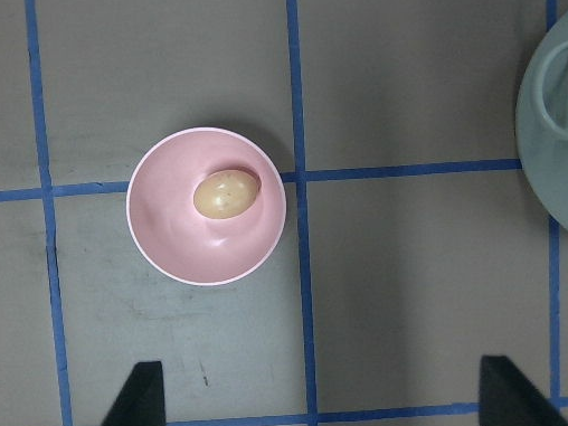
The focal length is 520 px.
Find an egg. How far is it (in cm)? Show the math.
Pixel: (225, 195)
Edges: (195, 193), (257, 193)
Apparent size = 257 − 195 = 62 px
Real size ≈ 5.6 cm
Depth = focal length × real size / apparent size = 520 × 5.6 / 62 = 47.0 cm
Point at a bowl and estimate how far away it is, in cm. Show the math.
Pixel: (200, 251)
Edges: (126, 206), (285, 206)
Apparent size = 285 − 126 = 159 px
Real size ≈ 13.5 cm
Depth = focal length × real size / apparent size = 520 × 13.5 / 159 = 44.2 cm
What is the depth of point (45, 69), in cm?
48.1
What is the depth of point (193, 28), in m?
0.479
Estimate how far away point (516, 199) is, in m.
0.493
